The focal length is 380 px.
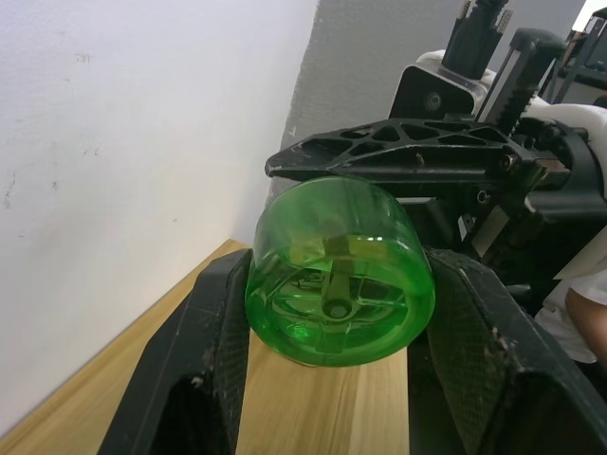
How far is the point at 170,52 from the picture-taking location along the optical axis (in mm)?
274

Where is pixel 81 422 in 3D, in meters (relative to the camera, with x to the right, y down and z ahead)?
(-0.160, 0.141, 0.266)

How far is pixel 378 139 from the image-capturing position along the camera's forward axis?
108 millimetres

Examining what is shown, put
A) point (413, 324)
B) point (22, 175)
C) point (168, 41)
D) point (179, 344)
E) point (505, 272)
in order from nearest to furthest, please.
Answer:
point (179, 344)
point (413, 324)
point (505, 272)
point (22, 175)
point (168, 41)

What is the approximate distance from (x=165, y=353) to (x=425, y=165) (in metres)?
0.080

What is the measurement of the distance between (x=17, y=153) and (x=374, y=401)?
1.116 ft

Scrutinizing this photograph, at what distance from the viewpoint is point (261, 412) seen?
31.8 centimetres

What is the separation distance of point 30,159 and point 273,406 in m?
0.262

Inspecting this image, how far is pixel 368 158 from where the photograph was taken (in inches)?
3.82

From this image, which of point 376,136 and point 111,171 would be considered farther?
point 111,171

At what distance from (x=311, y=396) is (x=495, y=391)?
31.3cm

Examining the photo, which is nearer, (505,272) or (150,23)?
(505,272)

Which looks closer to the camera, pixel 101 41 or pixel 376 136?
pixel 376 136

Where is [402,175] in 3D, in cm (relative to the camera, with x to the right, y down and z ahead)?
(2.7, -1.4, 10.0)

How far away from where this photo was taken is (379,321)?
8.7cm

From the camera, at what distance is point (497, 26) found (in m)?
0.138

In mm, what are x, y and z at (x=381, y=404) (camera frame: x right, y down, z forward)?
(75, 170, 355)

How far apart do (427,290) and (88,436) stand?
28.5 centimetres

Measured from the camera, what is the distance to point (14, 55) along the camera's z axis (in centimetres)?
17.0

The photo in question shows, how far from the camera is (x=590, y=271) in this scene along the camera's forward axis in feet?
0.403

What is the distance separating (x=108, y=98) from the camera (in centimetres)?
23.3

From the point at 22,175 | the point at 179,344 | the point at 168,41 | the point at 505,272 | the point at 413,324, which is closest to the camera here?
the point at 179,344
